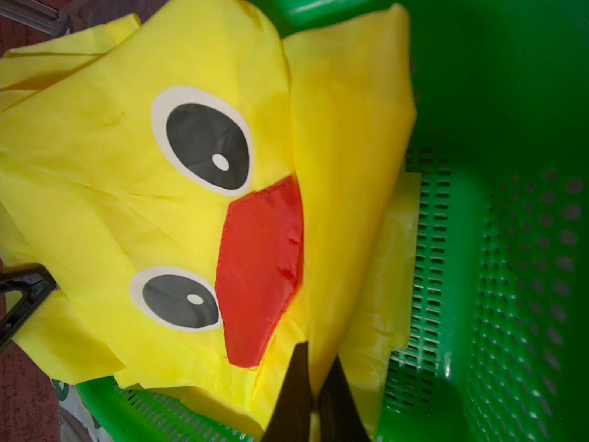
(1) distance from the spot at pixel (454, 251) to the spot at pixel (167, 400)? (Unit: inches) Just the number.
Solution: 9.9
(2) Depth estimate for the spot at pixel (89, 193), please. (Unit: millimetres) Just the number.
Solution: 161
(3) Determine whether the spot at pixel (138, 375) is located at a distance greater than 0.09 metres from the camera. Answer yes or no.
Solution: yes
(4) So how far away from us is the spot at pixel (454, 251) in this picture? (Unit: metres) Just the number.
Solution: 0.148
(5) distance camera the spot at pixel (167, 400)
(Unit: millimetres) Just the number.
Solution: 220
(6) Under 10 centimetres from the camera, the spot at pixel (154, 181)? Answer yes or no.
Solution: no
